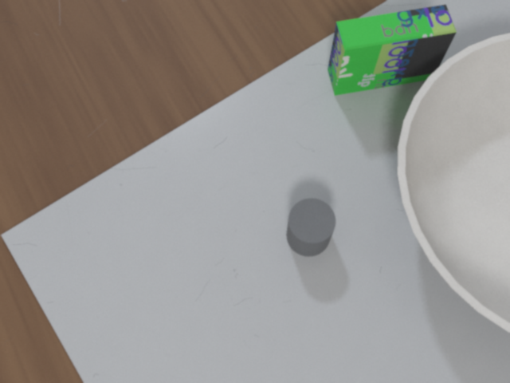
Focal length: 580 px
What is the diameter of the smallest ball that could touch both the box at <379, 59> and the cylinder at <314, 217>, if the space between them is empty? 6.3 centimetres
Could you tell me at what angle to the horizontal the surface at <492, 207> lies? 0°
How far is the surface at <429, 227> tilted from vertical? 42°
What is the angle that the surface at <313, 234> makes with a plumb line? 90°
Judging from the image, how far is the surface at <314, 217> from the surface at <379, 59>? 8.0 centimetres
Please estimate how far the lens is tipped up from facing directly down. 22°
